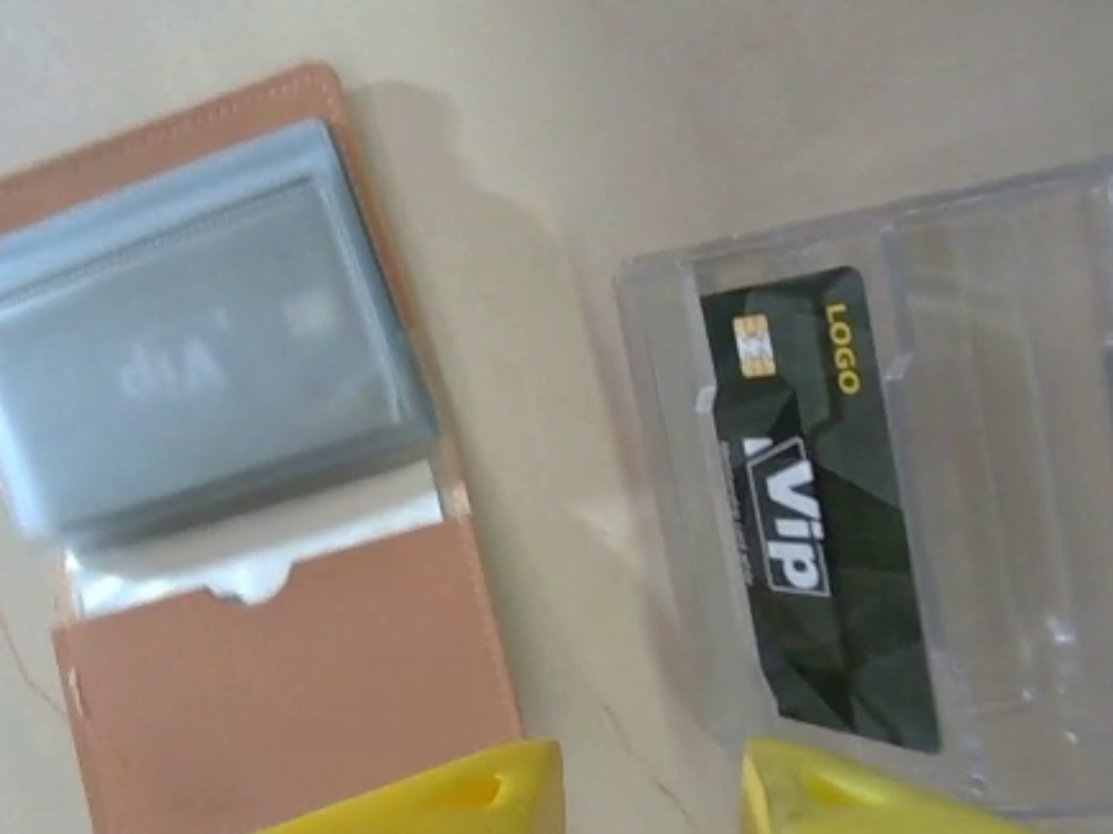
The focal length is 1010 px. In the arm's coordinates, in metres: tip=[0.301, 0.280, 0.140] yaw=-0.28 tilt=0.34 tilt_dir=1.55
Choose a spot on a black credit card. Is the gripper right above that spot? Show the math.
Black credit card: at (820, 507)
Spot straight below the gripper: (702, 509)
Gap right in the picture ≈ 0.022 m
Gap up in the picture ≈ 0.008 m
Picture right, in the arm's axes = (cos(yaw), sin(yaw)) = (cos(-0.28), sin(-0.28)) = (0.961, -0.276)
Picture up, in the arm's axes = (-sin(yaw), cos(yaw)) = (0.276, 0.961)
Move = gap right × picture right + gap up × picture up = 0.022 × (0.961, -0.276) + 0.008 × (0.276, 0.961) = (0.023, 0.002) m
Goal = tip + move = (0.301, 0.280) + (0.023, 0.002) = (0.324, 0.282) m
Distance to move = √(0.023² + 0.002²) = 0.023 m
Lined up (within 0.02 m)? 0.023 ≥ 0.02, so no
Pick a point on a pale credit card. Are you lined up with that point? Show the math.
Pale credit card: at (198, 367)
Spot straight below the gripper: (702, 509)
Gap right in the picture ≈ -0.106 m
Gap up in the picture ≈ 0.030 m
Picture right, in the arm's axes = (cos(yaw), sin(yaw)) = (cos(-0.28), sin(-0.28)) = (0.961, -0.276)
Picture up, in the arm's axes = (-sin(yaw), cos(yaw)) = (0.276, 0.961)
Move = gap right × picture right + gap up × picture up = -0.106 × (0.961, -0.276) + 0.030 × (0.276, 0.961) = (-0.094, 0.058) m
Goal = tip + move = (0.301, 0.280) + (-0.094, 0.058) = (0.207, 0.338) m
Distance to move = √((-0.094)² + 0.058²) = 0.110 m
Lined up (within 0.02 m)? 0.110 ≥ 0.02, so no
